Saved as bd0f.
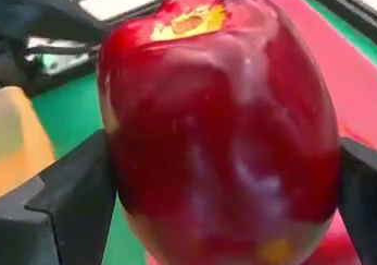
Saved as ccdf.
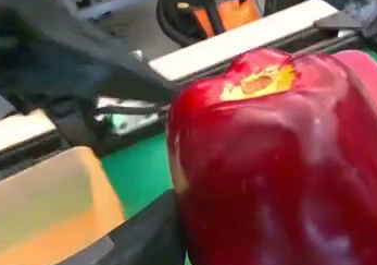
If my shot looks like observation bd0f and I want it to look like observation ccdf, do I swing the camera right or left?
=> Left.
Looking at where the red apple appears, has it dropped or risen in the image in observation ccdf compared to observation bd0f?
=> Dropped.
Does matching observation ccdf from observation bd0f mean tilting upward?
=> Yes.
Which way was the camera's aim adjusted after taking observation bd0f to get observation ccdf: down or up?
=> Up.
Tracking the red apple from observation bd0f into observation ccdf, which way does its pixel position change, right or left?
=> Right.
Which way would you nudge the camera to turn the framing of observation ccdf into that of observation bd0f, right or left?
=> Right.
